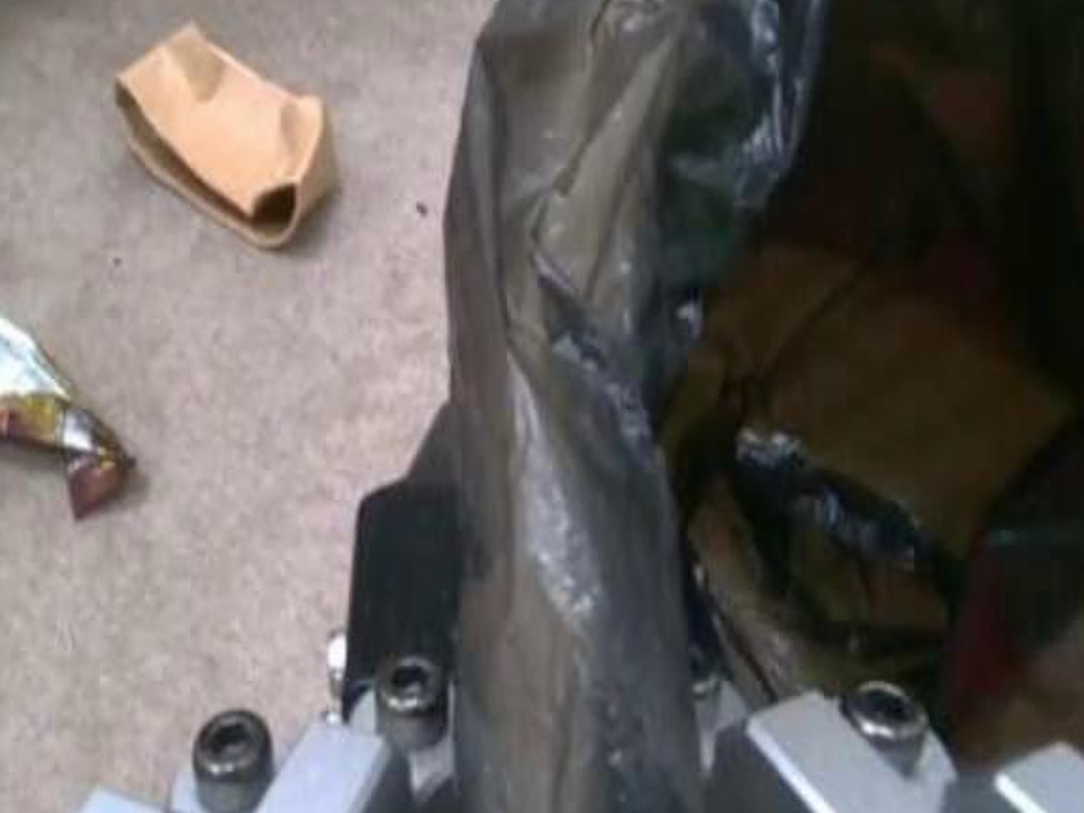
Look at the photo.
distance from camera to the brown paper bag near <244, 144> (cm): 69.5
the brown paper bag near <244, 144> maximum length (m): 0.183
